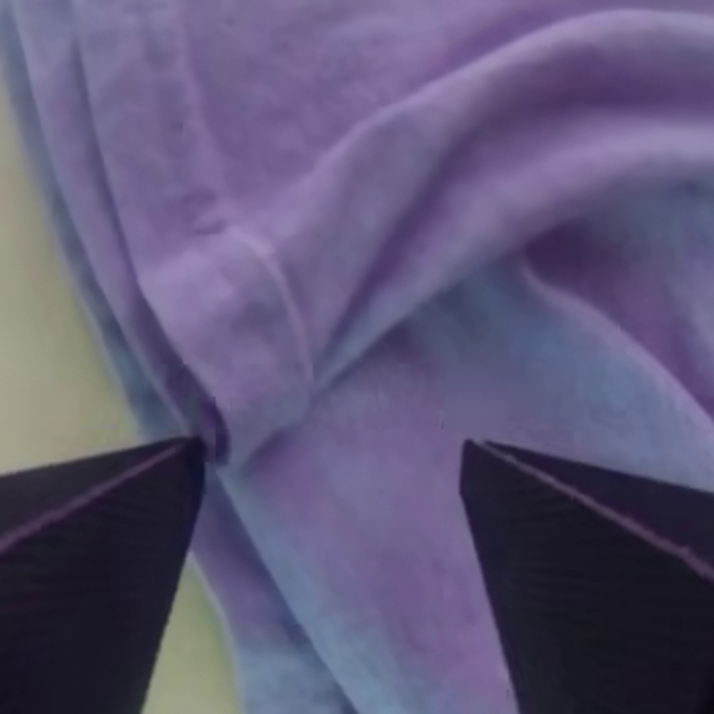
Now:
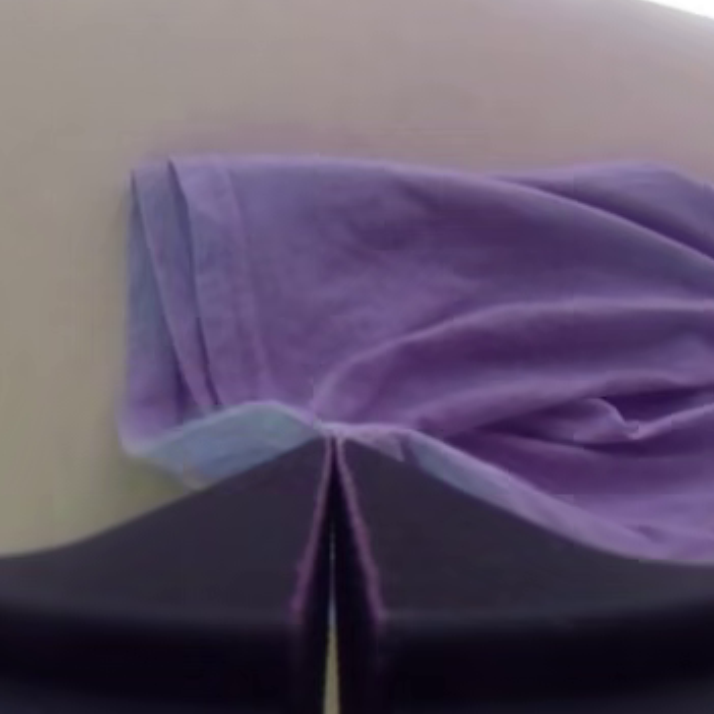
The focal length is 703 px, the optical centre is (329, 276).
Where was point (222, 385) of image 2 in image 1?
[117, 156]
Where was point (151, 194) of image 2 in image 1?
out of view
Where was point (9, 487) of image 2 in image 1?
out of view
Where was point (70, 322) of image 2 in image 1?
out of view
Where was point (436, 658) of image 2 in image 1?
on the gripper
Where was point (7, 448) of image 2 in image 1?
out of view
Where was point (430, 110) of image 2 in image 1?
out of view
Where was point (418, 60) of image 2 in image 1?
out of view
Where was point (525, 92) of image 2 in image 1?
out of view
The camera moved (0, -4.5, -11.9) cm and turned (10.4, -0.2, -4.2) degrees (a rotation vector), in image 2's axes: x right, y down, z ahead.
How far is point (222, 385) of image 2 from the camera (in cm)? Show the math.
In image 1: (117, 156)
Lens distortion: too large to triangulate
Depth ≈ 25.6 cm
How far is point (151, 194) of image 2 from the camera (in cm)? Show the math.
In image 1: out of view, so can't triangulate
Depth ≈ 28.1 cm
